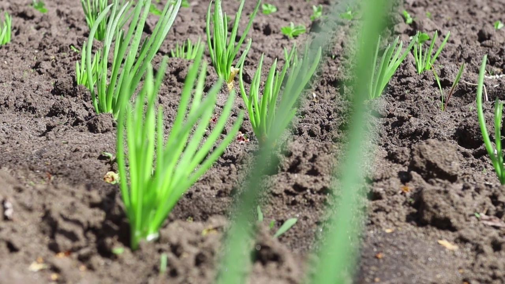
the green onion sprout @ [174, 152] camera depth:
28.5 inches.
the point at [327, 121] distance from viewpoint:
41.7 inches.
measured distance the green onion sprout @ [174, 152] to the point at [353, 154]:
8.7 inches.
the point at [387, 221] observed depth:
32.8 inches.
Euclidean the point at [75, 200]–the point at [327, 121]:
16.2 inches.
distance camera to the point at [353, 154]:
21.8 inches.
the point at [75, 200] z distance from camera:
29.7 inches.
